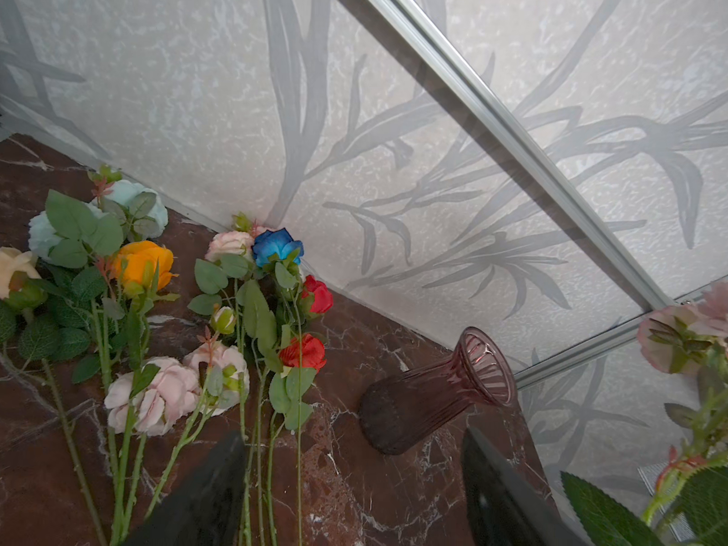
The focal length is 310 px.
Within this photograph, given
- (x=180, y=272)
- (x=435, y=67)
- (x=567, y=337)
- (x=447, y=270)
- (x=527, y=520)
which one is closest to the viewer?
(x=527, y=520)

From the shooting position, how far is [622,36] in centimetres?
38.4

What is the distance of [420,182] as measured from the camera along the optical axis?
50.6 centimetres

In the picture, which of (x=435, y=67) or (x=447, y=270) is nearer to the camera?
(x=435, y=67)

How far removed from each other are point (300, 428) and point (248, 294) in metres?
0.18

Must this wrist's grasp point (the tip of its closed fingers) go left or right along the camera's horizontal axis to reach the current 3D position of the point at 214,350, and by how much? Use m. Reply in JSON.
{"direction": "left", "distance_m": 0.163}

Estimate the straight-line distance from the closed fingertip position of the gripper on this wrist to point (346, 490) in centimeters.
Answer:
38.3

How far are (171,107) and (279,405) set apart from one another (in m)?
0.40

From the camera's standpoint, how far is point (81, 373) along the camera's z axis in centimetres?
28.6

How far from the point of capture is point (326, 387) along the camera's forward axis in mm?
472

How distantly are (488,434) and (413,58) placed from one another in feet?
2.23

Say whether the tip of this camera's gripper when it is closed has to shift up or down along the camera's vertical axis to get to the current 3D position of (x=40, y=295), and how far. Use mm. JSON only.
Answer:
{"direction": "up", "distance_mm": 30}

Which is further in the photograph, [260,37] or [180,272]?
[180,272]

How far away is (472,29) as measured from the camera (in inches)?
14.62

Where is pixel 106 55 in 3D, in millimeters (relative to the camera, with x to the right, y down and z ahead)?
(-322, -253, 367)

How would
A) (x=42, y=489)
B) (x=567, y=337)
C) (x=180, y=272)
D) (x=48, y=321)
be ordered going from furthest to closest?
1. (x=567, y=337)
2. (x=180, y=272)
3. (x=48, y=321)
4. (x=42, y=489)

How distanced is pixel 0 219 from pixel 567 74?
0.70 metres

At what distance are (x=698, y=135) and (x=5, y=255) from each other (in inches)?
34.08

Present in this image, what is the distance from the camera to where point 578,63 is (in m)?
0.40

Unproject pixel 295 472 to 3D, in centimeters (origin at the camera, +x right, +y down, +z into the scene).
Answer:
(-8.5, 23.1, 37.6)

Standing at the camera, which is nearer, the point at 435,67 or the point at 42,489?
the point at 42,489

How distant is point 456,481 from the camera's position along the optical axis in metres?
0.54

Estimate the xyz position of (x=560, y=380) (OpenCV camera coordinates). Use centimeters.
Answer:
(52.6, 27.0, 84.5)

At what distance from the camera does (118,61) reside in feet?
1.22

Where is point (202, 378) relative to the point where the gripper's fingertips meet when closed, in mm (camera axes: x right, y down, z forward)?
(-177, 60, 242)

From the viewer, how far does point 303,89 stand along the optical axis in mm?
406

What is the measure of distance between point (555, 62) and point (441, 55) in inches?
6.35
